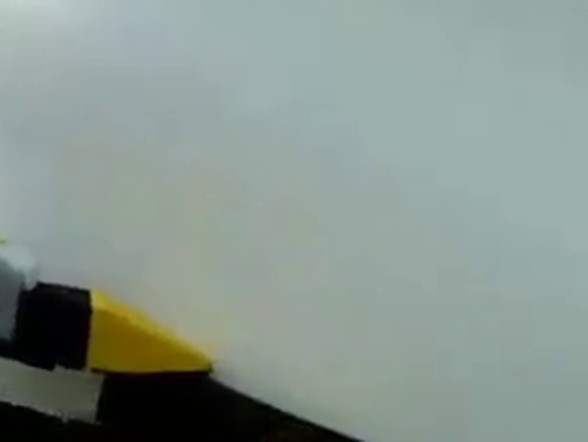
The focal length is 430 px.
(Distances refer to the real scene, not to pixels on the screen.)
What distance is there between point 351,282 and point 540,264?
65mm

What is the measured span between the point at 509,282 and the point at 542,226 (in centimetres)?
2.3

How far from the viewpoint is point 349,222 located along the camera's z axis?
0.15 meters

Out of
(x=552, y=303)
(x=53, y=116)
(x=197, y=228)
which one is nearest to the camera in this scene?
(x=552, y=303)

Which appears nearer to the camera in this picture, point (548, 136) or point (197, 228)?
point (548, 136)

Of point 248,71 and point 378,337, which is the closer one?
point 378,337

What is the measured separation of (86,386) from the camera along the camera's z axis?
158 mm

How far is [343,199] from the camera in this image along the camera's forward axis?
5.86 inches

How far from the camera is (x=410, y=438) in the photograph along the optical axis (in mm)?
127

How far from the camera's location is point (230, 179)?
0.16 m

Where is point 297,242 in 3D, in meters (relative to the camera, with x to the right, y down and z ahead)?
(0.001, 0.008, 0.151)

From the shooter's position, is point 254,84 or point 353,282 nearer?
point 353,282

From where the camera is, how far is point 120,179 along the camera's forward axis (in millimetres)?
178

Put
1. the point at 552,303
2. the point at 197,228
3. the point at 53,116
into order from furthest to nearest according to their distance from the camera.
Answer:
the point at 53,116 > the point at 197,228 > the point at 552,303

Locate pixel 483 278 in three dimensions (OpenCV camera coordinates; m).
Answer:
(0.063, 0.018, 0.131)

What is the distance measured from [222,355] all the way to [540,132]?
14.2 cm

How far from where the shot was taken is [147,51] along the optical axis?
0.19 metres

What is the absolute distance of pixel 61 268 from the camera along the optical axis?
7.05 inches

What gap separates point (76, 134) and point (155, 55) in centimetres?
5.6

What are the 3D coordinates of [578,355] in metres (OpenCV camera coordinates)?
(0.096, 0.043, 0.116)

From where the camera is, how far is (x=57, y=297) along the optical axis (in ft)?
0.35

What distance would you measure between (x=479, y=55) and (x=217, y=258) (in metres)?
0.13

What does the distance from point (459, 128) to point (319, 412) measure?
111mm
